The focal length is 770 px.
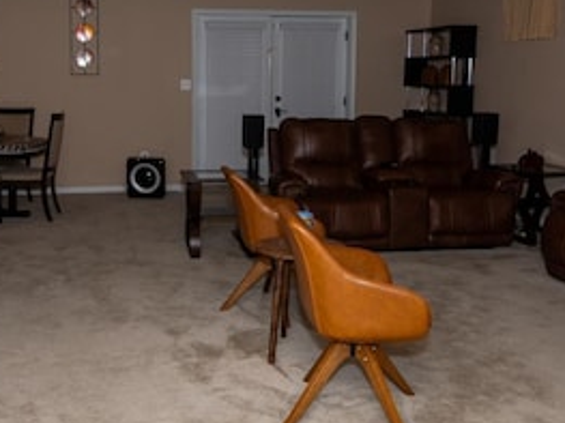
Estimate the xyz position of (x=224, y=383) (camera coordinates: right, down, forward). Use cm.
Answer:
(-26, 75, 339)

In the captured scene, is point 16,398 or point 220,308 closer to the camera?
point 16,398

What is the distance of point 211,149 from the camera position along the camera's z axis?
8.56 meters

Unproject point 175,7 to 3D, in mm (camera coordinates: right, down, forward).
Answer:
(-1170, -2215, 8102)

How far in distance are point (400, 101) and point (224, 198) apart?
3.70 metres

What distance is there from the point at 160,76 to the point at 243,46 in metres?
1.01

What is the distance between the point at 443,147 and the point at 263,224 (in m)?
2.91

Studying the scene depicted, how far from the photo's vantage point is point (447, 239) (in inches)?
230

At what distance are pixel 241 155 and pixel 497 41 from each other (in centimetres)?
285

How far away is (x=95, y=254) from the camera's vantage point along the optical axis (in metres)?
5.54

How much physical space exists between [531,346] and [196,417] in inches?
71.4

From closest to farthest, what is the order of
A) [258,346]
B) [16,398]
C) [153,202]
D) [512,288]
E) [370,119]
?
[16,398]
[258,346]
[512,288]
[370,119]
[153,202]

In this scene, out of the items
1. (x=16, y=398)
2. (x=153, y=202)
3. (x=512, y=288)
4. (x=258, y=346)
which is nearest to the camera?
(x=16, y=398)

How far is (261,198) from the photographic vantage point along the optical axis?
389 centimetres

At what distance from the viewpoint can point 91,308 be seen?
4.34 metres

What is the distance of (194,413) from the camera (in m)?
3.09

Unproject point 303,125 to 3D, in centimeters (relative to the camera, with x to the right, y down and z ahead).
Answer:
(15, -69, 613)

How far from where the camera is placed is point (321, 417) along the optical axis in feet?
10.2

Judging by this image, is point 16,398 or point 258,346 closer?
point 16,398

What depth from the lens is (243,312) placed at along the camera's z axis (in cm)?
436

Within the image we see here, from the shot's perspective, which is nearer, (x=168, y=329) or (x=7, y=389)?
(x=7, y=389)

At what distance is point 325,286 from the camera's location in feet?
9.09

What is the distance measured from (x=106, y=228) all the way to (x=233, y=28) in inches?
122
